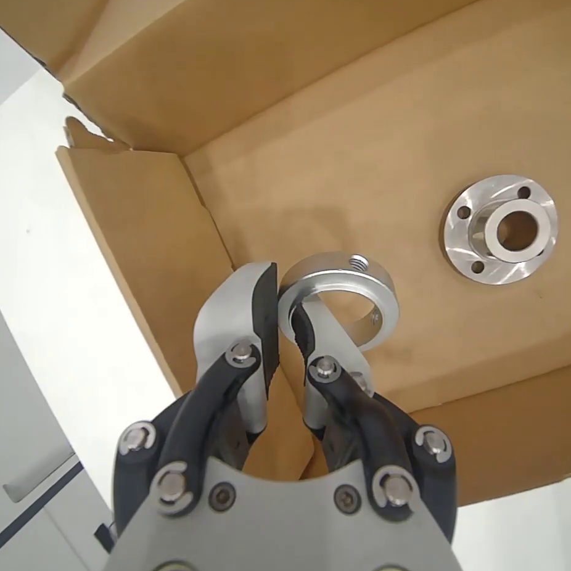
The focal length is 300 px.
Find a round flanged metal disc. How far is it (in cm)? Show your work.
Location: (474, 219)
Edges: (500, 175), (500, 283)
Size in the image = 283 - 175 = 108 px
True size ~ 5.5 cm
Depth = focal length * true size / size in the image = 300 * 5.5 / 108 = 15.3 cm
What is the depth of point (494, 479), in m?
0.13
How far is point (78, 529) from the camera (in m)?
0.44
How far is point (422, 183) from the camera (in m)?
0.16
